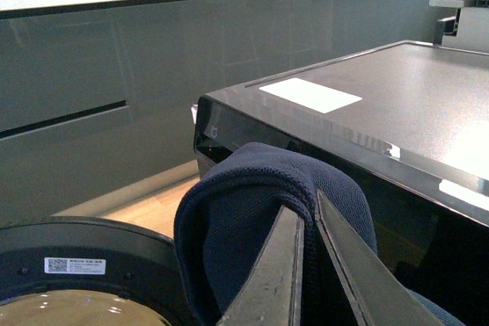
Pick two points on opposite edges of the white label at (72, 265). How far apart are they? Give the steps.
Real span ≈ 7.7 cm
Edges: (44, 265), (104, 266)
Span in the image = √((104 - 44)² + (266 - 265)²) = 60 px
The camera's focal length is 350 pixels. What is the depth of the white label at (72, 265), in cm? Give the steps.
Distance from the camera = focal length · real span / span in the image = 350 · 7.7 / 60 = 44.9 cm
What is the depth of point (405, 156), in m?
0.32
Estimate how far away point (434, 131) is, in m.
0.37
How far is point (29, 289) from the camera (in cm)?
46.1
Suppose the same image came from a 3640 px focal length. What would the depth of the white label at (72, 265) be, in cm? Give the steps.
Distance from the camera = focal length · real span / span in the image = 3640 · 7.7 / 60 = 467.1 cm
